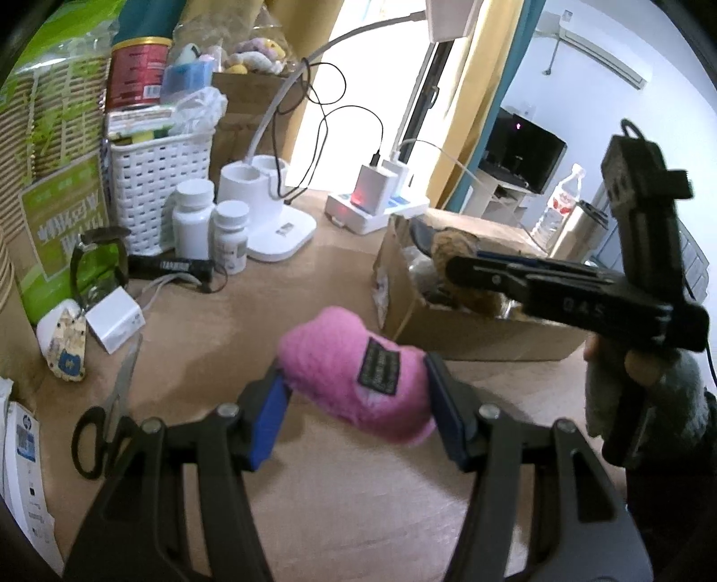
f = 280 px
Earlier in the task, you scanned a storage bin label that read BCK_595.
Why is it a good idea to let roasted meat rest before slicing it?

Resting helps the meat keep more of its juices when it is cut.

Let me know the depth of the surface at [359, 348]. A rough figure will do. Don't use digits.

Eleven centimetres

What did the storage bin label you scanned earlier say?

BCK_595

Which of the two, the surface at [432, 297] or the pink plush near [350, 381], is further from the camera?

The surface at [432, 297]

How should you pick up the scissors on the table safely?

By the handles, with blades closed

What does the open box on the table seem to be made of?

It seems to be made of brown cardboard.

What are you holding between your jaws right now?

A pink fuzzy object

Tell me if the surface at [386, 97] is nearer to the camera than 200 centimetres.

Yes

